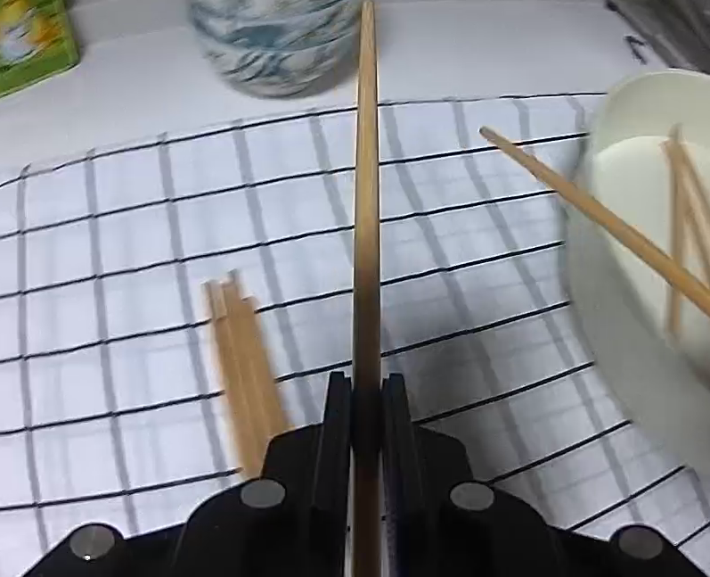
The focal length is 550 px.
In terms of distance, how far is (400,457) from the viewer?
8.8 centimetres

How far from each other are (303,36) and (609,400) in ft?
0.896

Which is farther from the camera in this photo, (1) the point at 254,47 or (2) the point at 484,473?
(1) the point at 254,47

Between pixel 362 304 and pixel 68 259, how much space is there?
0.705ft

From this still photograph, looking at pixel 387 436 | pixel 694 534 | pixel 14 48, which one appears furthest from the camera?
pixel 14 48

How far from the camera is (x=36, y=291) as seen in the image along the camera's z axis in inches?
10.49

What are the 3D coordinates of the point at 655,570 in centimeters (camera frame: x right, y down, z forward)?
(4.1, 4.0, 6.0)

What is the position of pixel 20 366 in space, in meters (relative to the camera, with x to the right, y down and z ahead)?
(-0.175, 0.043, 0.246)

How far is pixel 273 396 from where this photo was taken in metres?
0.255

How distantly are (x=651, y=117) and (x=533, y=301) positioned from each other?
6.77 inches

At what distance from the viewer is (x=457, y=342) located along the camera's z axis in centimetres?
28.3

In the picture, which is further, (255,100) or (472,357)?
(255,100)

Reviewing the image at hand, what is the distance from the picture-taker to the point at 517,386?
27.3cm

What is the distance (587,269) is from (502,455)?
102mm

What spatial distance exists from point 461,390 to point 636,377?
0.290 ft

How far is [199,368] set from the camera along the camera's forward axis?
0.854 feet

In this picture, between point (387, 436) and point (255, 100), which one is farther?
point (255, 100)

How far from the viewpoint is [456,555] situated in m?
0.072

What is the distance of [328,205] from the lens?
0.315 m

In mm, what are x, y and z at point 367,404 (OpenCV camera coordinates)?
(3, 27, 125)

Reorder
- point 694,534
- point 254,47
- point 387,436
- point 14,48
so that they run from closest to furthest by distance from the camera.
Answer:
point 387,436
point 694,534
point 254,47
point 14,48

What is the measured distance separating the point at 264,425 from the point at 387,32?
33.2cm

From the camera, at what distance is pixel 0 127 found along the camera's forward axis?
12.95 inches
